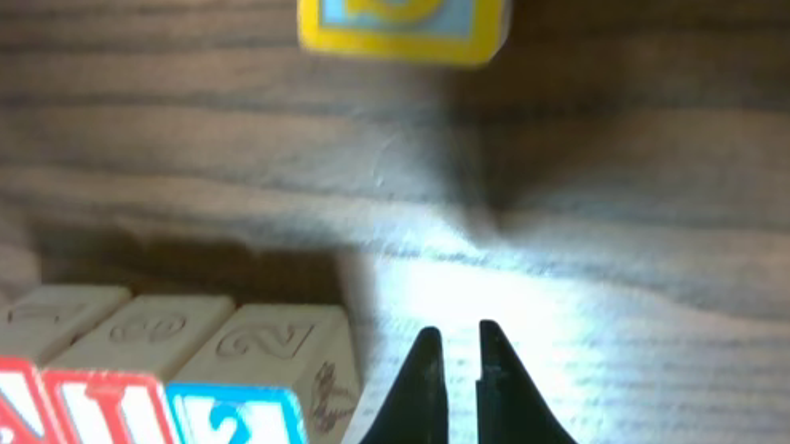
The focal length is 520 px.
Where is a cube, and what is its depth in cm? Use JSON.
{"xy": [264, 392], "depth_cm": 10.2}
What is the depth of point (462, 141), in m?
0.110
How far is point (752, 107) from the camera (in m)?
0.098
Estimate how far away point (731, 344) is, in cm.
11.4
